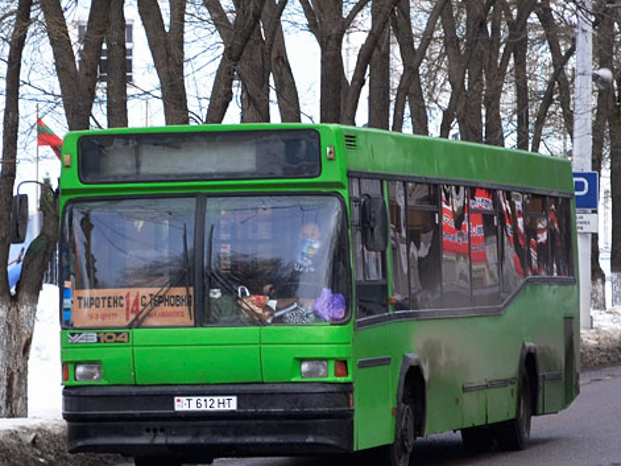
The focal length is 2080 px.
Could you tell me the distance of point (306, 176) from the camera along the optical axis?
15518 mm

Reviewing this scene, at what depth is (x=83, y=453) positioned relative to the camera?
1753 centimetres

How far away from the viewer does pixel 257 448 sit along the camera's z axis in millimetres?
15503

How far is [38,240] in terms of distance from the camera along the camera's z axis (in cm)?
2049

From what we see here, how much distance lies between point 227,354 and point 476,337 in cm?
381

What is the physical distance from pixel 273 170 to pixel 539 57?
35.7m

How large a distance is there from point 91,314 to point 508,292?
5.32 metres

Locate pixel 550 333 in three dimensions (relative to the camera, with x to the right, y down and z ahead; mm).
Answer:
(2443, 1018, 21453)

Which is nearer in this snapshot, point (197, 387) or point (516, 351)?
point (197, 387)

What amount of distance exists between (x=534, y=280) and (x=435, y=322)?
11.6ft

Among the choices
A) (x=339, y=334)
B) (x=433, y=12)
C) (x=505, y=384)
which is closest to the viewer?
(x=339, y=334)

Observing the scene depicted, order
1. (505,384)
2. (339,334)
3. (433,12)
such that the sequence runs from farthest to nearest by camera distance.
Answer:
(433,12), (505,384), (339,334)

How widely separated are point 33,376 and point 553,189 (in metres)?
10.3

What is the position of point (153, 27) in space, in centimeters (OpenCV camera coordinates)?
(-180, -236, 2374)

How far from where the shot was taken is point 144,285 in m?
15.7

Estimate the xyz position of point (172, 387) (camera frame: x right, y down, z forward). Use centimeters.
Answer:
(-103, 115, 1554)

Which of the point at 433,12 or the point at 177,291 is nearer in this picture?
the point at 177,291

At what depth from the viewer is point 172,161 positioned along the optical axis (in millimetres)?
15740

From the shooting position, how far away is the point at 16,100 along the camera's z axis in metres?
20.6

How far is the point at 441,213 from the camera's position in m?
17.8

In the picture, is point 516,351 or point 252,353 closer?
point 252,353

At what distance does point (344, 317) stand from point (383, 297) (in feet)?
2.85

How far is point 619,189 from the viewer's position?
46054mm
